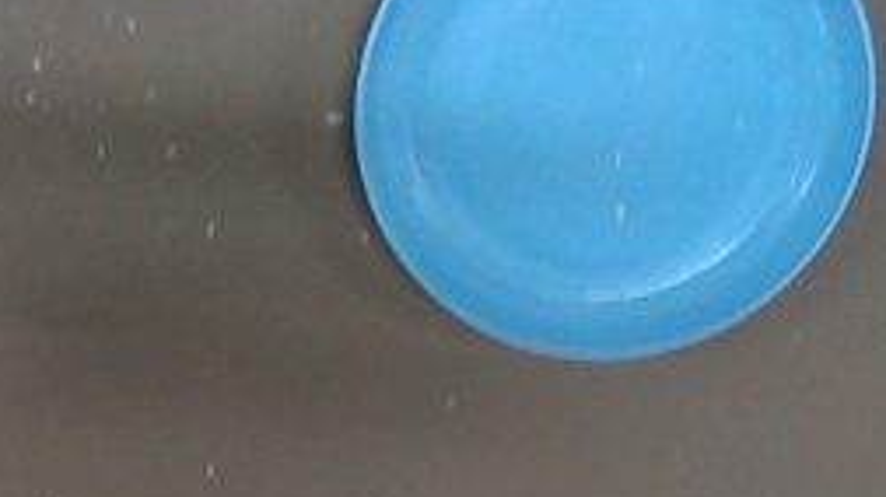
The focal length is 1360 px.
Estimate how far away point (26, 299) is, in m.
0.56
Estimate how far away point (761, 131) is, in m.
0.53
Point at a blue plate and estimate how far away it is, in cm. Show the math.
Location: (618, 85)
Endpoints: (358, 103), (873, 103)
Span in pixels = 873 − 358 = 515 px
True span ≈ 19.7 cm
Depth = focal length × true span ÷ span in pixels = 1360 × 19.7 ÷ 515 = 52.0 cm
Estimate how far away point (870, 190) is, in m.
0.55
